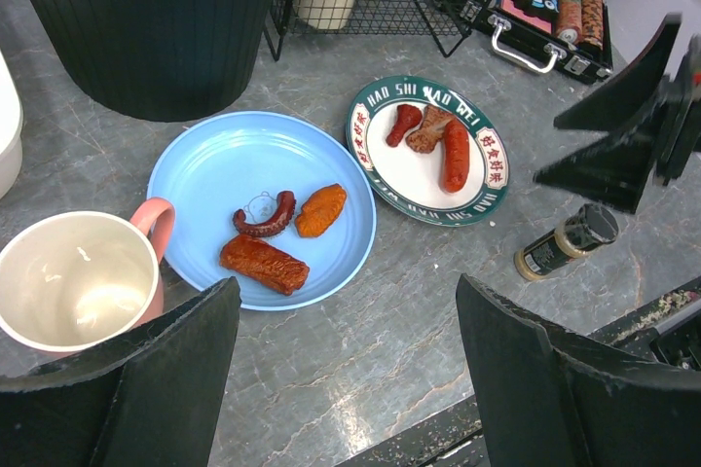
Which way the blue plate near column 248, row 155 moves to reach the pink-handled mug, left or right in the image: left.
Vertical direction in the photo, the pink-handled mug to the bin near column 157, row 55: up.
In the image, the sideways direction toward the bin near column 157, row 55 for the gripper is left.
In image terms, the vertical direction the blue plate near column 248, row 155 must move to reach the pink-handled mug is down.
